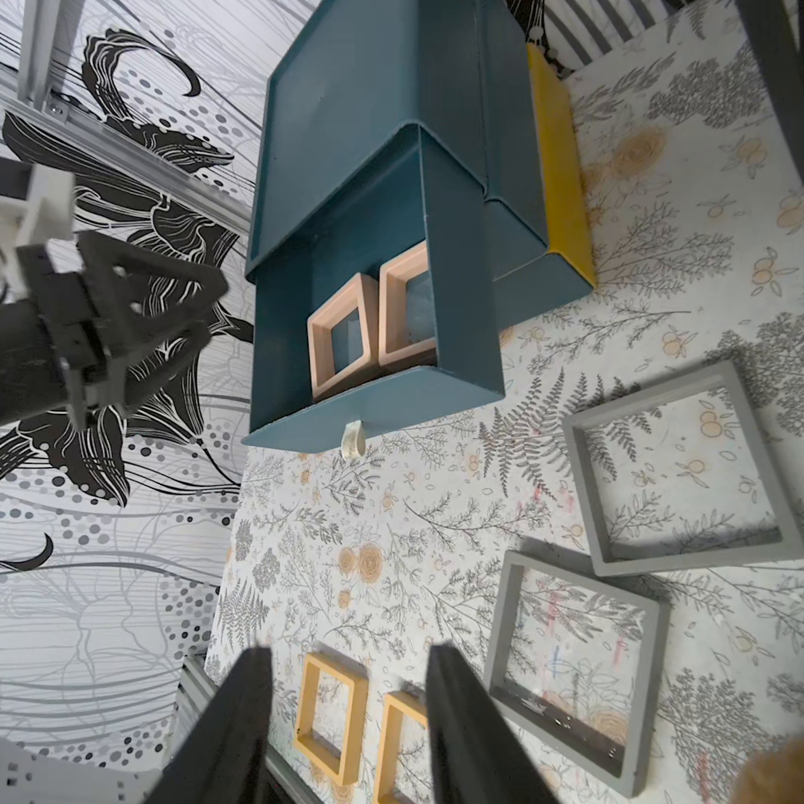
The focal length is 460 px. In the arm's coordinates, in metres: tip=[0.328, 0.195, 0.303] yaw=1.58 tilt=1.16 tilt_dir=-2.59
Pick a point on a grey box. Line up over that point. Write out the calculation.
Grey box: at (785, 544)
Spot straight below the gripper: (736, 658)
Offset right in the picture ≈ 0.041 m
Offset up in the picture ≈ 0.052 m
Picture right, in the arm's axes = (cos(yaw), sin(yaw)) = (cos(1.58), sin(1.58)) = (-0.009, 1.000)
Picture up, in the arm's axes = (-sin(yaw), cos(yaw)) = (-1.000, -0.009)
Move = offset right × picture right + offset up × picture up = 0.041 × (-0.009, 1.000) + 0.052 × (-1.000, -0.009) = (-0.052, 0.041) m
Goal = tip + move = (0.328, 0.195) + (-0.052, 0.041) = (0.276, 0.236) m
Distance to move = √((-0.052)² + 0.041²) = 0.066 m
Lined up before moving (within 0.02 m)? 0.066 ≥ 0.02, so no
